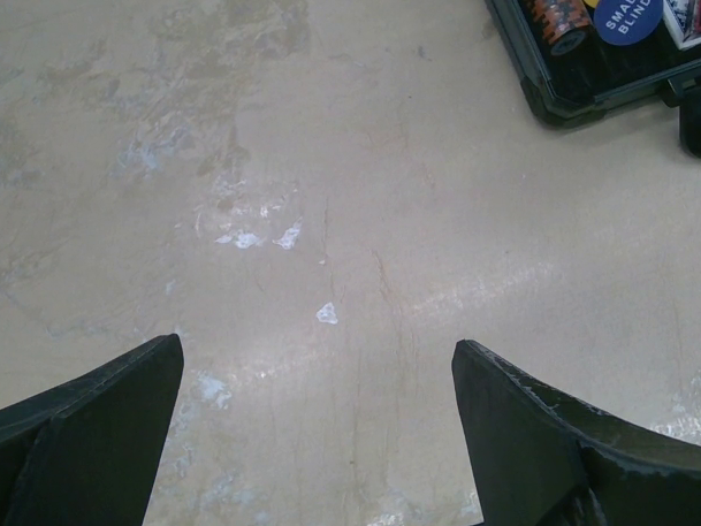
Please determine whether point 233,462 is closer to the camera than point 533,473. -> no
Please determine whether point 688,336 is closer to the camera than point 45,82. -> yes
Please determine whether point 132,394 is closer to the camera than point 254,333. -> yes
Point 688,336 to point 233,462, how far? -> Roughly 36 cm in a straight line.
Could you estimate how far point 139,357 is from the camera? -> Close to 12 cm.
I want to know how far point 139,357 is from point 132,394. -> About 1 cm.
Length of the straight line joining point 45,82 and point 533,473? -> Best guess: 52 cm.
